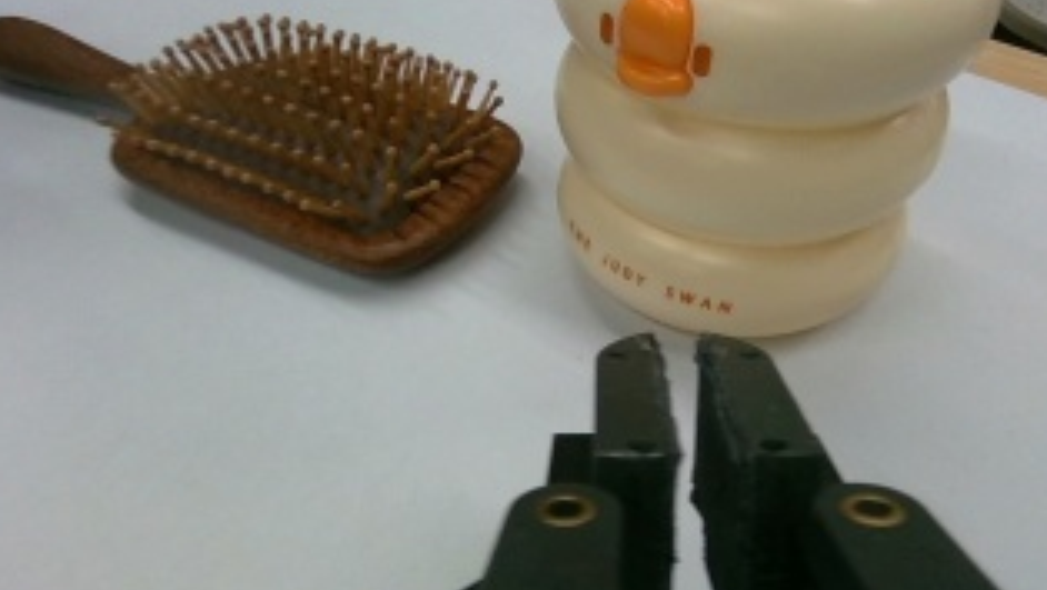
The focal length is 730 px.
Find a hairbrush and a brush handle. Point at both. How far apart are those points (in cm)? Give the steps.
Hairbrush: pixel (318, 135), depth ~ 21.8 cm
Brush handle: pixel (15, 48), depth ~ 27.2 cm
Offset across the image ~ 14.6 cm
Depth offset = 27.2 - 21.8 = 5.4 cm
Distance = sqrt(offset across the image**2 + depth offset**2) = sqrt(14.6**2 + 5.4**2) = 15.6 cm
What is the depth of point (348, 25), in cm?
33.1
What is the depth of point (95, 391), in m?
0.185
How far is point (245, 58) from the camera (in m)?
0.241
